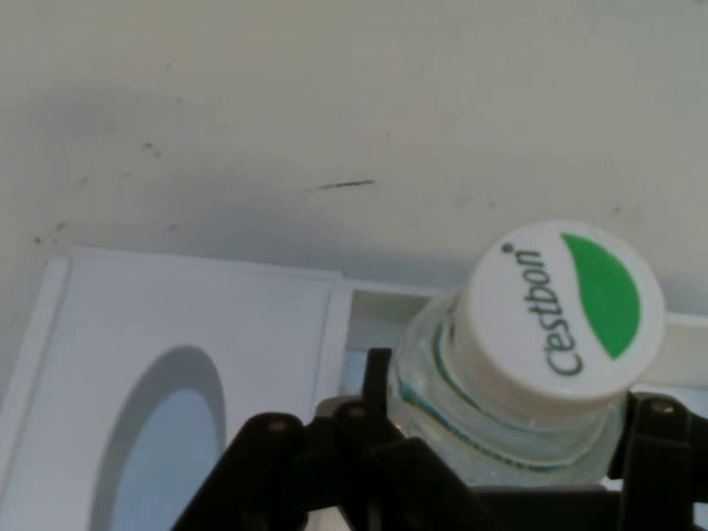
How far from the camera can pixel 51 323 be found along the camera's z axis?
22.9 centimetres

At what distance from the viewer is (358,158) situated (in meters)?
0.346

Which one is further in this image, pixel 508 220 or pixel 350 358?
pixel 508 220

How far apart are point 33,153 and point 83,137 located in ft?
0.087

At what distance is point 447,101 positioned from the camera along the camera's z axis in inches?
14.08

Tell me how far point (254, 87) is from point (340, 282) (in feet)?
0.577

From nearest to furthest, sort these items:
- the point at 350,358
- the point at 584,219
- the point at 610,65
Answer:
the point at 350,358, the point at 584,219, the point at 610,65

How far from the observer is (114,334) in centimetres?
22.9

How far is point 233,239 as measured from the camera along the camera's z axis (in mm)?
330

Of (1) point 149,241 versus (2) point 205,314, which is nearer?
(2) point 205,314

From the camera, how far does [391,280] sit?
1.045ft

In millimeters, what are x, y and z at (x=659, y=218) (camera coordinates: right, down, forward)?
(147, -22, 326)

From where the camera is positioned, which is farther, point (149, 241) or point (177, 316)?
point (149, 241)

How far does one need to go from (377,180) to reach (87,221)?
14.7cm

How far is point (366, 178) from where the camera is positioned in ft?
1.119

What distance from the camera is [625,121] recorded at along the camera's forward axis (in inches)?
13.71

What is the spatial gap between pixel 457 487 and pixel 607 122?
29.2cm

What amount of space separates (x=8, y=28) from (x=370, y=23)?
8.23 inches

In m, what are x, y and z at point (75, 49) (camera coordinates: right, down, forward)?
(-0.157, -0.122, 0.381)

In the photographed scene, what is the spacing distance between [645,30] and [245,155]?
0.229m

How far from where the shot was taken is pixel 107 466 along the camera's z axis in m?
0.221

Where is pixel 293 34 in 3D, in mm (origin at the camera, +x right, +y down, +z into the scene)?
(-34, -130, 380)

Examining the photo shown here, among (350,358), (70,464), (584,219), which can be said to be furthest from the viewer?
(584,219)
